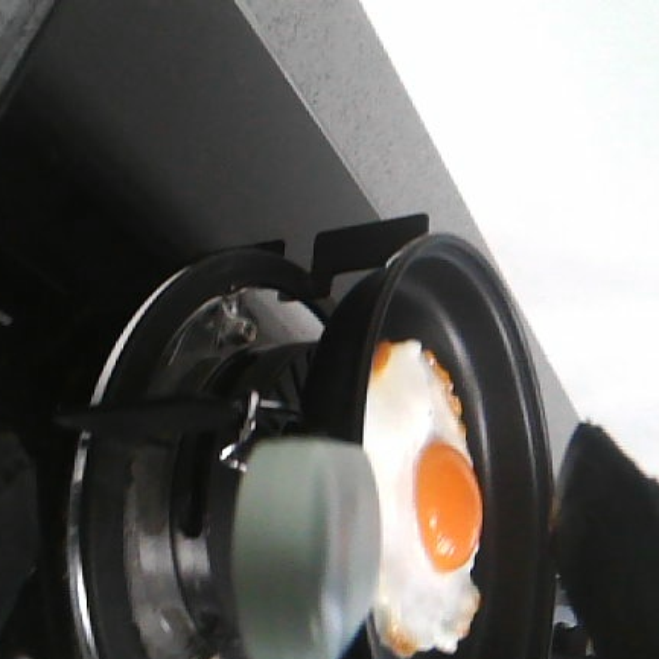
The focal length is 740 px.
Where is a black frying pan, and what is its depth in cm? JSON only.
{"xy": [516, 458], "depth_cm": 31.0}
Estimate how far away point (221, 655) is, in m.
0.236
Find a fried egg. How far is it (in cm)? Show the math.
Location: (428, 490)
Edges: (416, 341), (432, 646)
Size in the image = √((432 - 416)² + (646 - 341)²) = 305 px
Actual size ≈ 9.5 cm
Depth = focal length · actual size / size in the image = 740 · 9.5 / 305 = 23.0 cm
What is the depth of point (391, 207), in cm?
42.4
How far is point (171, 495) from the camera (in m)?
0.228
